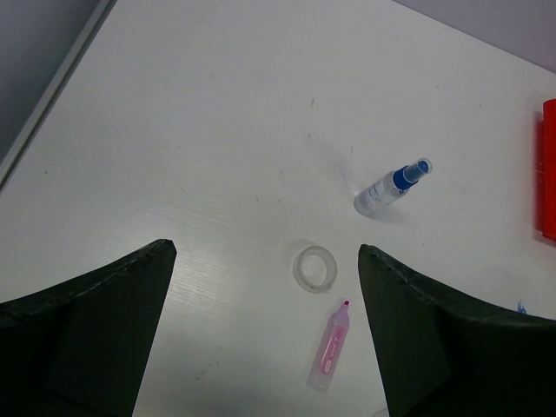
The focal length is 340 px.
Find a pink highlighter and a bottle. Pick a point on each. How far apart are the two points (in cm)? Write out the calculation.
Pink highlighter: pixel (328, 351), depth ≈ 38.7 cm
Bottle: pixel (396, 182), depth ≈ 36.4 cm
Gap across the image ≈ 20.2 cm
Depth gap = 38.7 − 36.4 = 2.3 cm
Straight-line distance = √(gap across the image² + depth gap²) = √(20.2² + 2.3²) = 20.3 cm
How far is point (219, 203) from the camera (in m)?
0.409
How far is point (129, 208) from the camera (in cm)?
38.3
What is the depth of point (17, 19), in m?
0.370
